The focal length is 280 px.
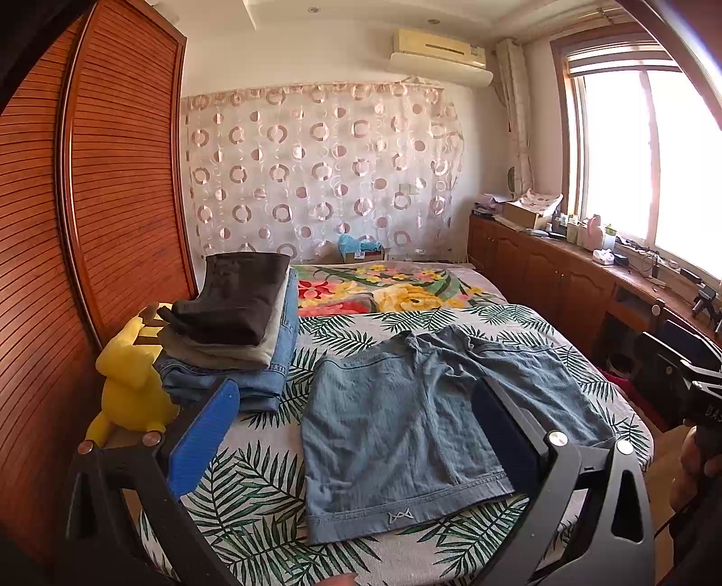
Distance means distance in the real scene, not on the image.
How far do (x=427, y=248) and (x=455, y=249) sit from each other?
0.881ft

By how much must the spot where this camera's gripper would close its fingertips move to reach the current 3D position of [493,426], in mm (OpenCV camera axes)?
(51, 10, -46)

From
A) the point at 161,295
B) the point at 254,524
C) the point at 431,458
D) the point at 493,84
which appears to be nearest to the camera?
the point at 254,524

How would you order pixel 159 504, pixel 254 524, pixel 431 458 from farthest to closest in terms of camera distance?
1. pixel 431 458
2. pixel 254 524
3. pixel 159 504

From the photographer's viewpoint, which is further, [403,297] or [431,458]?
[403,297]

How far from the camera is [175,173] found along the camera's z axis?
0.96 meters

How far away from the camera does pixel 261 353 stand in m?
0.30

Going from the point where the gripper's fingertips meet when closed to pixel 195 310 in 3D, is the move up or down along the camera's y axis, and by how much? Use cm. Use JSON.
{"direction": "up", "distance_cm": 2.5}

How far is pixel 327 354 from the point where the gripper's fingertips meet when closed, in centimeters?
30.9

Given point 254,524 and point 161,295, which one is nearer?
point 254,524

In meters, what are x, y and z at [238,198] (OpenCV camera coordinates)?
(-0.886, -0.803, 1.910)

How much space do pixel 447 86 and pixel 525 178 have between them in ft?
3.25

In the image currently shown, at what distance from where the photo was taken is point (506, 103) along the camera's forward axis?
5.350ft

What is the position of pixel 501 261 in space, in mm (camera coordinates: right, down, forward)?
(1099, -309, 1863)

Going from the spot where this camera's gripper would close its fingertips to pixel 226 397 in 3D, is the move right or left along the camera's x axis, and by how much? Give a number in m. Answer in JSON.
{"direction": "left", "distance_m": 0.050}

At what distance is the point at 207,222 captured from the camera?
76.55 inches

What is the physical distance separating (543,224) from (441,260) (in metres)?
0.96

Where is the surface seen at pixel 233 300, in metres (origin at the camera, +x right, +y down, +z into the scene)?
(-0.149, -0.003, 0.326)

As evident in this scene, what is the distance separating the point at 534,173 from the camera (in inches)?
67.91

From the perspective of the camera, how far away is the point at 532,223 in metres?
1.58

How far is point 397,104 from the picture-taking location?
174.2cm

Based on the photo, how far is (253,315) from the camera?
0.990 feet

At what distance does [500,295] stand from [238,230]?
1875mm

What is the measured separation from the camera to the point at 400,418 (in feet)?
1.00

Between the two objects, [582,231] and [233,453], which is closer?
[233,453]

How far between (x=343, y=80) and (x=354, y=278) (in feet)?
5.21

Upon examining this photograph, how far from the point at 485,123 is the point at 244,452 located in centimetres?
263.7
